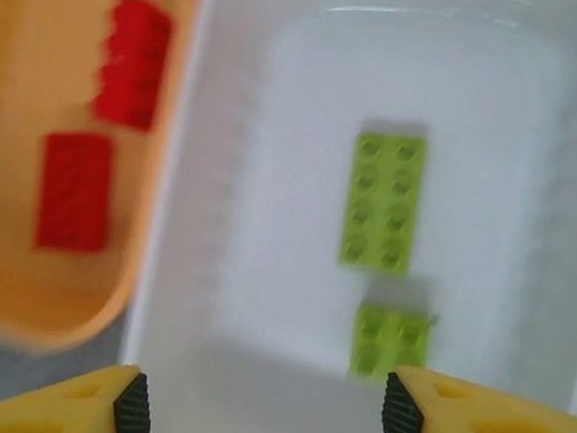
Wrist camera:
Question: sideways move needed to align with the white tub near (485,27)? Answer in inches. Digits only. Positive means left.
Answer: -3.9

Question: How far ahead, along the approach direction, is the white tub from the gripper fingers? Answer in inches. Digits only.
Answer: 6.6

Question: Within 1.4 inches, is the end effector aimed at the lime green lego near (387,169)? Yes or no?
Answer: no

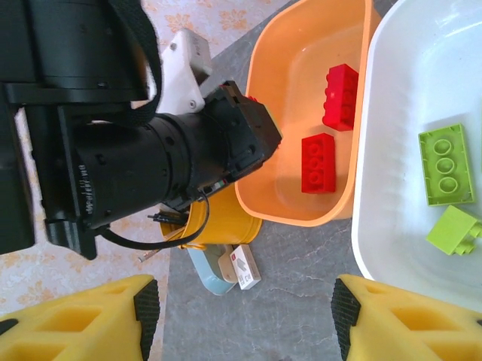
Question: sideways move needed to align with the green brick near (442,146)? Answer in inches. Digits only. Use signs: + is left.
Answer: -6.4

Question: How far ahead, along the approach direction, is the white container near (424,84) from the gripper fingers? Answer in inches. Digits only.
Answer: 8.2

